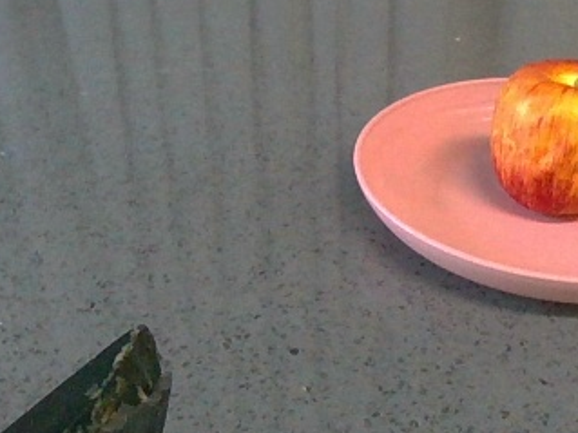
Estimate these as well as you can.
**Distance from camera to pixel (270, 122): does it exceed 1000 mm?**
no

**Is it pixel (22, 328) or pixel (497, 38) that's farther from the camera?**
pixel (497, 38)

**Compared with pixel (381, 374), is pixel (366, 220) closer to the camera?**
no

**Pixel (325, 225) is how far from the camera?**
341 mm

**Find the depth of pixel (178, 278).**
315 mm

